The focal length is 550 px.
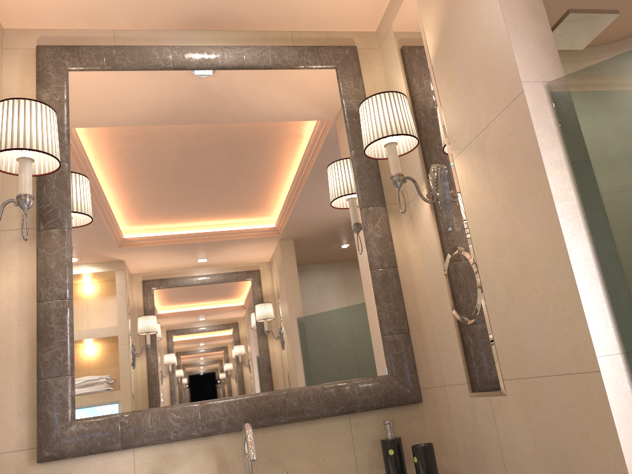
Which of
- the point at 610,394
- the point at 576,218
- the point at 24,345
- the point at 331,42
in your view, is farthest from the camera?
the point at 331,42

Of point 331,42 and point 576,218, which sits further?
point 331,42

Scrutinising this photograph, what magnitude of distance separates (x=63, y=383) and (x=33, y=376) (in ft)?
0.34

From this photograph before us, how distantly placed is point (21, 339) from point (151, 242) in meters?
0.46

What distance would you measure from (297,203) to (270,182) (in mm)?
115

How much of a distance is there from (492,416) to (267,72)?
136 cm

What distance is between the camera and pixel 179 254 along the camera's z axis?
68.0 inches

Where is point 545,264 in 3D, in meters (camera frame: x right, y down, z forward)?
(0.52, 0.06, 1.24)

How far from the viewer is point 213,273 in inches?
68.2

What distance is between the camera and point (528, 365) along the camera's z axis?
134 centimetres

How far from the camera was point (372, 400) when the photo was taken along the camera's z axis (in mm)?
1692

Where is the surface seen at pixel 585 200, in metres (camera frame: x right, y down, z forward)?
(1.87, -0.25, 3.80)

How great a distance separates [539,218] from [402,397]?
757mm

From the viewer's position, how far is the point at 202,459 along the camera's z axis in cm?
158

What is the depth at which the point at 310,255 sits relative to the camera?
5.94ft

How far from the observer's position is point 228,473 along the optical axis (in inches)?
62.5

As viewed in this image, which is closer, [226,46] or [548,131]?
[548,131]

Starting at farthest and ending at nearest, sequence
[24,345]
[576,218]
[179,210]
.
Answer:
[179,210]
[24,345]
[576,218]

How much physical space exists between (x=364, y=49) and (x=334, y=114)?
336mm

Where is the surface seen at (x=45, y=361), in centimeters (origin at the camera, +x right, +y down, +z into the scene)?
(-76, 35, 155)

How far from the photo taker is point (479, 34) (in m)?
1.43

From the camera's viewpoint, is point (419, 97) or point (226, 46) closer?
point (419, 97)

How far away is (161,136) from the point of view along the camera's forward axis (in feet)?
6.01
